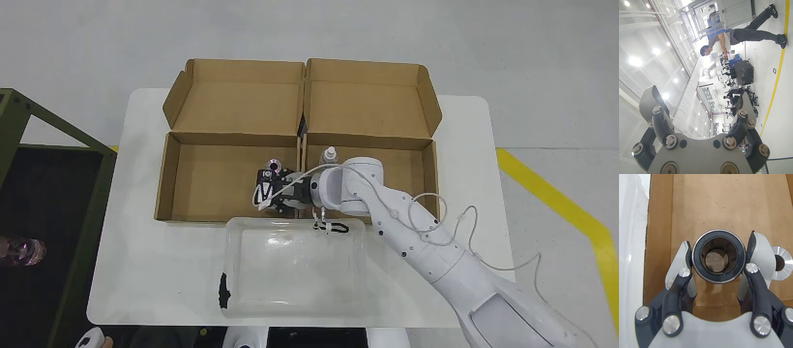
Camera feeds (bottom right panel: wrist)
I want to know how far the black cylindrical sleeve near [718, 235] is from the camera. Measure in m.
Somewhere near 0.111 m.
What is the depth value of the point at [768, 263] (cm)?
It's roughly 9.3 cm from the lens.
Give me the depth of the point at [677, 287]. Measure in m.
I'd estimate 0.085 m.
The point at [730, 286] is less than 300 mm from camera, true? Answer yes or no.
yes
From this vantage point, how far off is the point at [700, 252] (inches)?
Its depth is about 4.4 in.
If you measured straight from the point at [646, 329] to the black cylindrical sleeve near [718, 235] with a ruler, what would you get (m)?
It comes to 0.083 m.
